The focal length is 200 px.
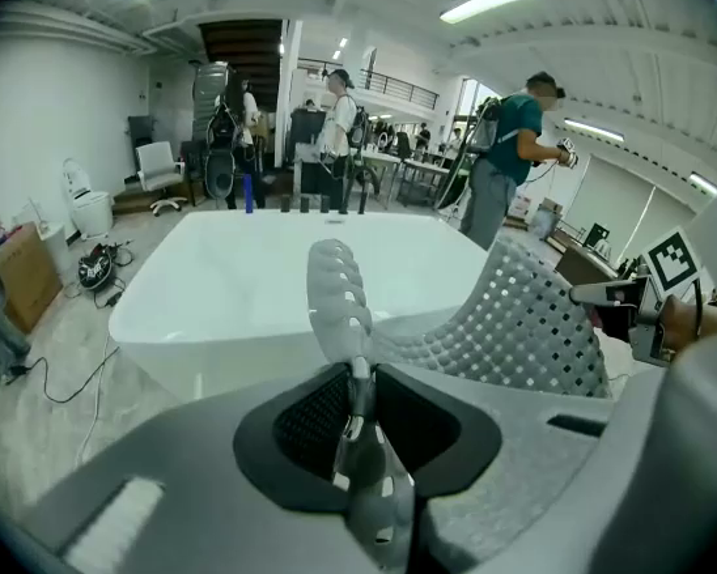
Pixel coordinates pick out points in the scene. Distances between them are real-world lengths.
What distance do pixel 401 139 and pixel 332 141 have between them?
245.9cm

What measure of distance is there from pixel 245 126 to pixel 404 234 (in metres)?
1.939

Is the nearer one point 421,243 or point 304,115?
point 421,243

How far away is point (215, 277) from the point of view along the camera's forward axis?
20.27 inches

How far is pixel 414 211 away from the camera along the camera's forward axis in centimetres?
322.1

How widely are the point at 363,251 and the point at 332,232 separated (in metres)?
0.183

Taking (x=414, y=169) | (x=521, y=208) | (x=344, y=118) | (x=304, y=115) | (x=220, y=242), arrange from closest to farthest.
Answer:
(x=220, y=242) → (x=344, y=118) → (x=304, y=115) → (x=414, y=169) → (x=521, y=208)

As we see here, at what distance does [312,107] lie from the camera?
7.354 ft

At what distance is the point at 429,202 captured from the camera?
12.056 feet

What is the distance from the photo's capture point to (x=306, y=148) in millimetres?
2091

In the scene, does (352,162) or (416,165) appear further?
(416,165)

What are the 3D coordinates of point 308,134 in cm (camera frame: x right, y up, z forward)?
(-78.7, 229.9, 244.6)

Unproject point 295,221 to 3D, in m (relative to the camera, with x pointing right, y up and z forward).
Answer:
(-0.294, 0.298, 0.855)

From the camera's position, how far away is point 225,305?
450 millimetres

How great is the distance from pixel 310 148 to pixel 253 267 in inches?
89.47

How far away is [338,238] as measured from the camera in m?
0.805

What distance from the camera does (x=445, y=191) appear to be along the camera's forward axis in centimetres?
113.4
